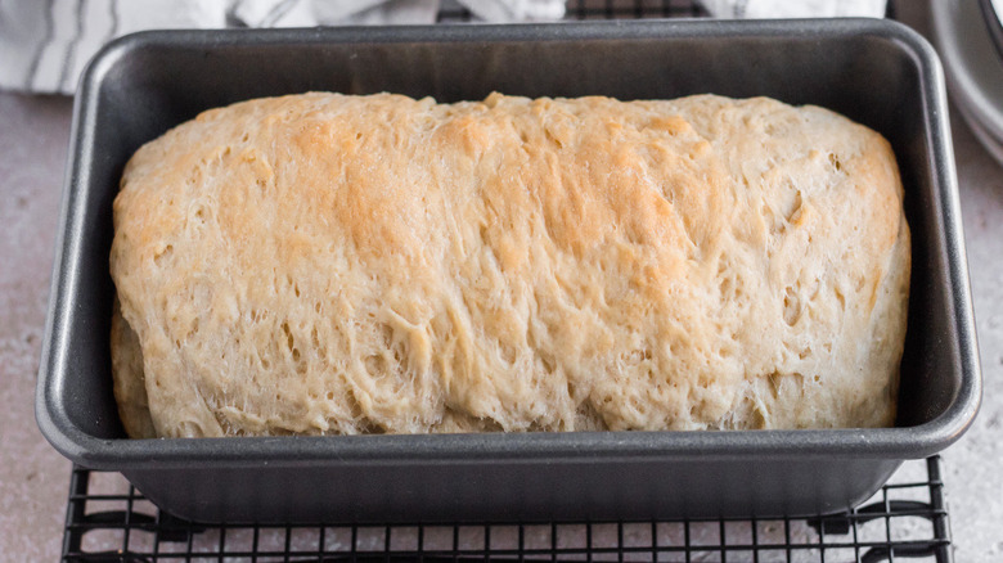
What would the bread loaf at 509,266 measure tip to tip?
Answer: 8.3 inches.
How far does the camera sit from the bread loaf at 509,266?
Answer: 14.9 inches.
